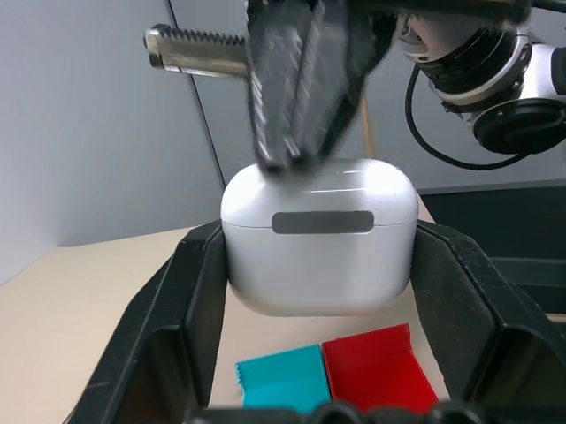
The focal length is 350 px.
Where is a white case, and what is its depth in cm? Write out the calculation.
Location: (319, 243)
Edges: (225, 237), (413, 237)
Size in pixels = 413 - 225 = 188 px
Real size ~ 4.7 cm
Distance = focal length * real size / size in pixels = 350 * 4.7 / 188 = 8.8 cm
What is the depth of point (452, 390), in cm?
7.2
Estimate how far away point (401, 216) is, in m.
0.084
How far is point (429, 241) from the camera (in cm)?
8.4
